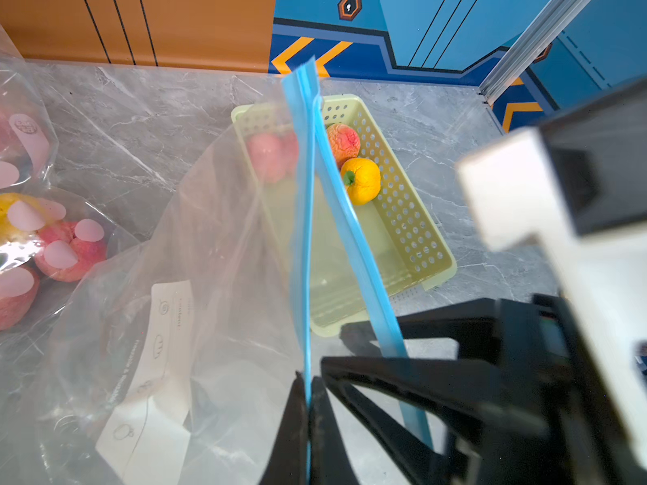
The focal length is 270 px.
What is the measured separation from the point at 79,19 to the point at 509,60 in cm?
87.2

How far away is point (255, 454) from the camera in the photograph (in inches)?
11.38

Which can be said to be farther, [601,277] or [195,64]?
[195,64]

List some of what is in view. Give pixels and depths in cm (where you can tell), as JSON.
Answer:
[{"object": "zipper", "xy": [305, 235]}, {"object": "orange", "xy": [361, 180], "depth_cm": 40.6}, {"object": "bag", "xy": [204, 294]}]

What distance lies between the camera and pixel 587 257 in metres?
0.071

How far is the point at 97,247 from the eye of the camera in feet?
0.938

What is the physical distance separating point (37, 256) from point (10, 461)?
0.173 metres

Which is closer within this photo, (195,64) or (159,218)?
(159,218)

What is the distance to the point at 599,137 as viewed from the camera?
6.4cm

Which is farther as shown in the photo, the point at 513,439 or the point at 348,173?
the point at 348,173

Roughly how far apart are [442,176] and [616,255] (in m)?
0.513

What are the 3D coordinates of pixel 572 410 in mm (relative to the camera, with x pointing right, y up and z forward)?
(78, -49, 90)

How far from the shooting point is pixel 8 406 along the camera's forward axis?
0.805 ft

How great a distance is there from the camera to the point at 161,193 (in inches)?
14.36

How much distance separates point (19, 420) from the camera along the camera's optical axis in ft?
0.801

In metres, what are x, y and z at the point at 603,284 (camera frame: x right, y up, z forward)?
(0.069, -0.010, 0.071)

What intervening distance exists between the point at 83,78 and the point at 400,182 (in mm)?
506

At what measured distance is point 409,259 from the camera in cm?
42.2
